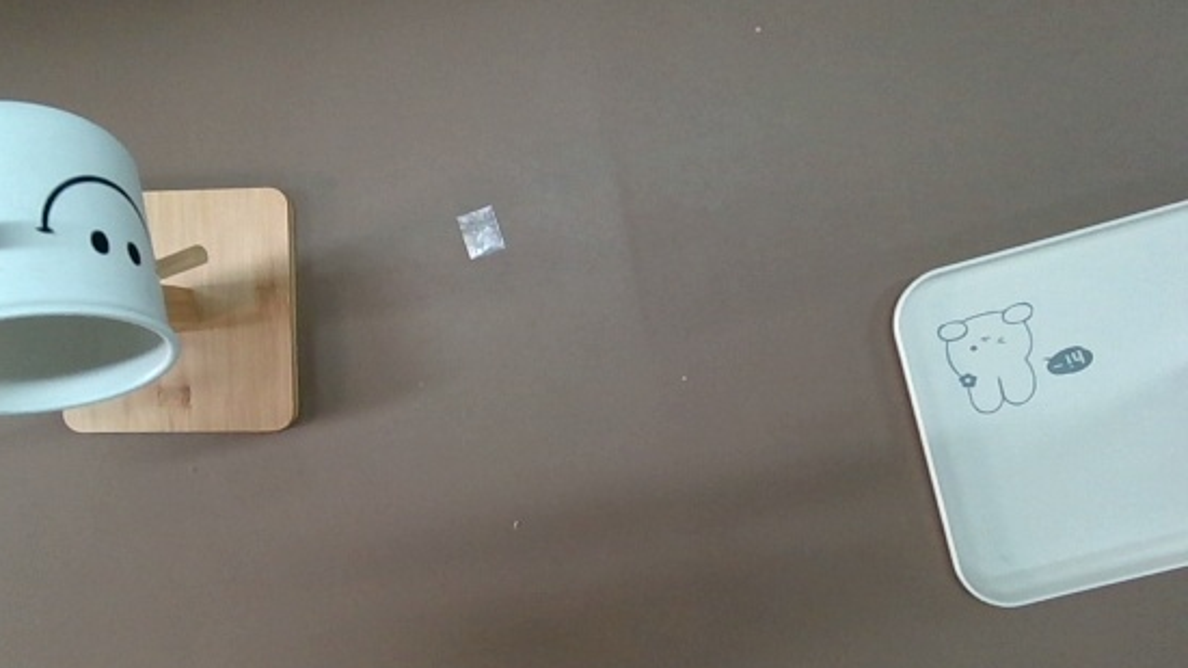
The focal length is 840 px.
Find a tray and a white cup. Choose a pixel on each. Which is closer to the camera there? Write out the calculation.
Tray: at (1042, 349), depth ≈ 52.3 cm
White cup: at (24, 288), depth ≈ 26.5 cm
Comparison: 26.5 < 52.3
Closer to the camera: white cup
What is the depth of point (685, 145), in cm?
53.4
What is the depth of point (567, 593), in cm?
55.3
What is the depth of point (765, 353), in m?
0.54
